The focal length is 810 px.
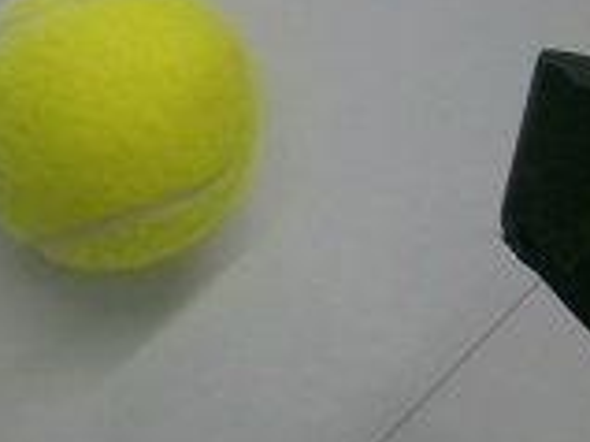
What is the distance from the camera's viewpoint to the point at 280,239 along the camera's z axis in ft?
0.698

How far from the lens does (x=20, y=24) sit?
0.495 feet

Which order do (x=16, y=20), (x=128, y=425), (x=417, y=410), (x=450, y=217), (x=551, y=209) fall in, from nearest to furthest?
(x=551, y=209)
(x=16, y=20)
(x=128, y=425)
(x=417, y=410)
(x=450, y=217)

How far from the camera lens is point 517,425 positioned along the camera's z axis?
216mm

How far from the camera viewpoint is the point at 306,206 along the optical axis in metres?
0.219

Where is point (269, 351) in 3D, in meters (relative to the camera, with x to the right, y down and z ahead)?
(-0.007, 0.031, 0.202)

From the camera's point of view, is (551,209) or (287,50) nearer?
(551,209)

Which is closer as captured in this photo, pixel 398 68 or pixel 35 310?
pixel 35 310

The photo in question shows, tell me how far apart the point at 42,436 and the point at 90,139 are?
0.242 feet

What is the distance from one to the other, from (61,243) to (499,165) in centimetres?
13.4

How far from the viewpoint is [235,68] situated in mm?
164

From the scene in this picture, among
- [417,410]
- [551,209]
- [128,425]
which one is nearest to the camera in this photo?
[551,209]

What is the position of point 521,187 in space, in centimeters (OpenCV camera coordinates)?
(2.6, -0.4, 10.4)

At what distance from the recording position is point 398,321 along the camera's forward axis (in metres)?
0.216

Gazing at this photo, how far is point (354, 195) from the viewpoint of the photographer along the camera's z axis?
0.736ft

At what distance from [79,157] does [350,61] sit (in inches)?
4.52

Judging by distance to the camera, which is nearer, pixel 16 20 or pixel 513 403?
pixel 16 20

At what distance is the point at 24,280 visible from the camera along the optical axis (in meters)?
0.187

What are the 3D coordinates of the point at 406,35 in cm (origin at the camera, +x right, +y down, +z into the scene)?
(3.2, -5.6, 25.0)

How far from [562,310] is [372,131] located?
0.067 metres

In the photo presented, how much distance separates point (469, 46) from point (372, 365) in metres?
0.105

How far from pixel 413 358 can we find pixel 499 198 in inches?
2.14

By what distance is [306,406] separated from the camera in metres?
0.200
